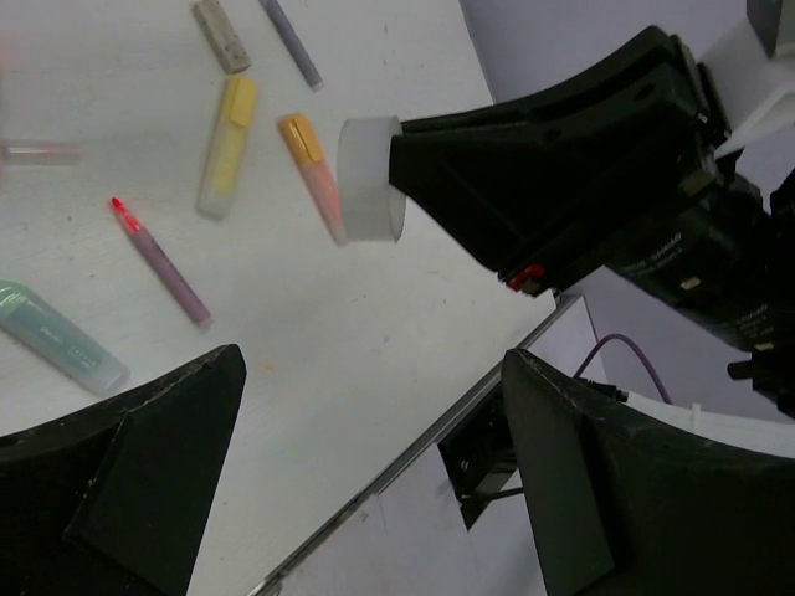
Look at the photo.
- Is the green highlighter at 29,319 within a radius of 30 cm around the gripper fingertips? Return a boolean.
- True
